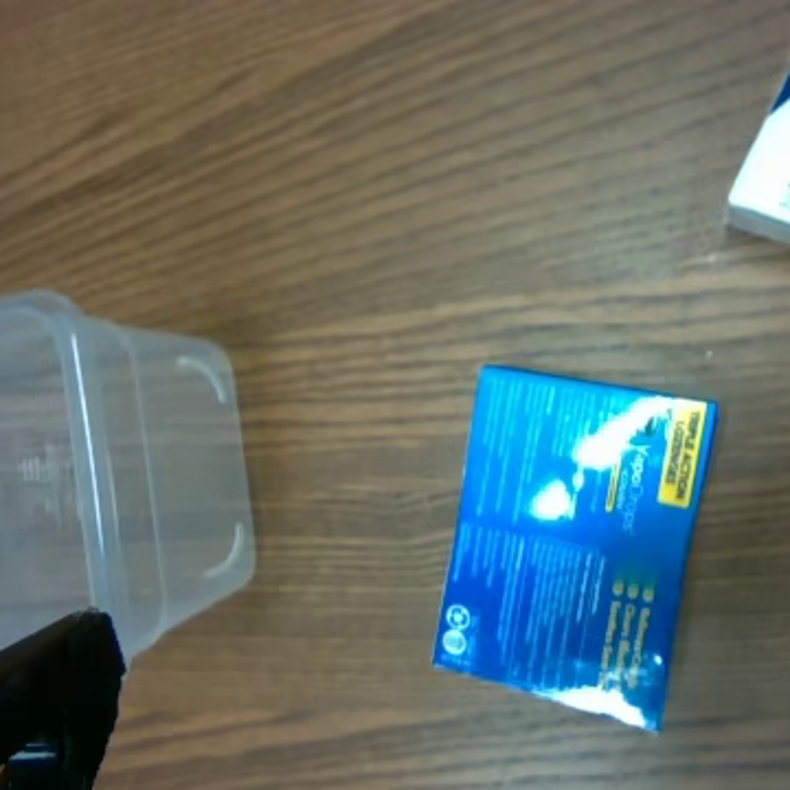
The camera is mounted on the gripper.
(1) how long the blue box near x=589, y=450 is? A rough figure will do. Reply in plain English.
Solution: It's 109 mm long.
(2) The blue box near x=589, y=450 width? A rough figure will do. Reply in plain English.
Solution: Close to 78 mm.
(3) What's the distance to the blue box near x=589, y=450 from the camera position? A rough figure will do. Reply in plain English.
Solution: I'd estimate 241 mm.
